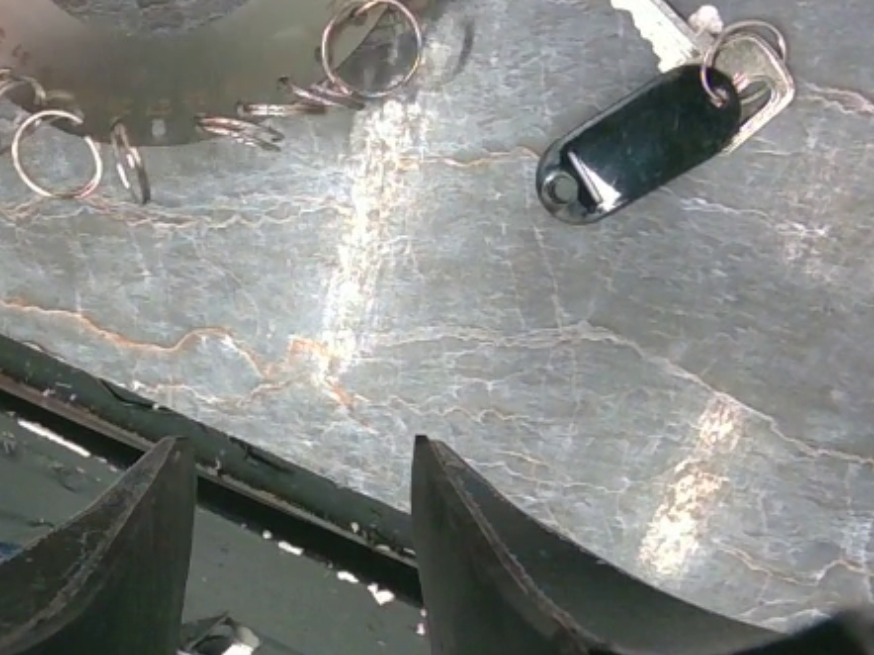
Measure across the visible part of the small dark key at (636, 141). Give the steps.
Actual size: about 2.1 cm
Endpoints: (616, 108), (663, 183)
Apparent size = sqrt((663 - 616)^2 + (183 - 108)^2) = 89 px
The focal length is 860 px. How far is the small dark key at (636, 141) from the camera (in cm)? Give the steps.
Distance from the camera = focal length * actual size / apparent size = 860 * 2.1 / 89 = 20.3 cm
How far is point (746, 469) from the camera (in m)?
0.215
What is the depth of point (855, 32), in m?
0.178
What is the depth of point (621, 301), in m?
0.214
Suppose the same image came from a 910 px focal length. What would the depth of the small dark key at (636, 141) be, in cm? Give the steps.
Distance from the camera = focal length * actual size / apparent size = 910 * 2.1 / 89 = 21.5 cm
